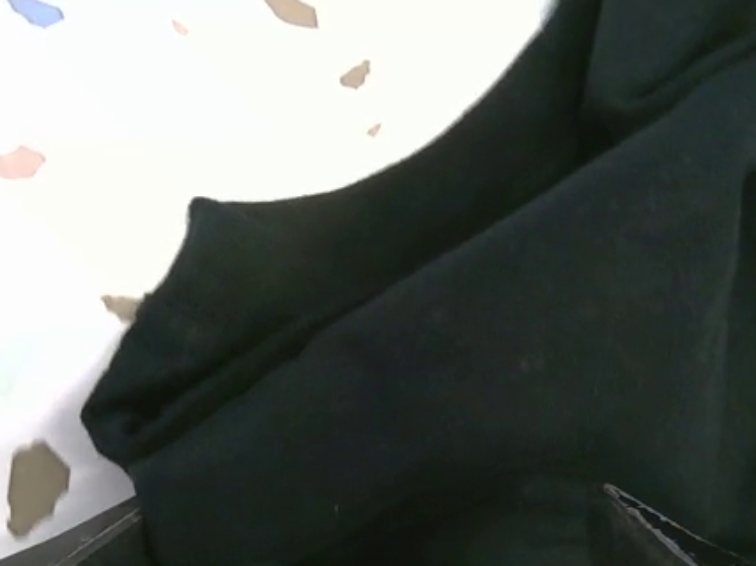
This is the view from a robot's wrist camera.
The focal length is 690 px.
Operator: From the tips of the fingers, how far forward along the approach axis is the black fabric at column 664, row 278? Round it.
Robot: about 2 inches
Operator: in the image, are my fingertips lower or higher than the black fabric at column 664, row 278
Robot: lower
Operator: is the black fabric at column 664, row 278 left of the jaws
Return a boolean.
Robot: false
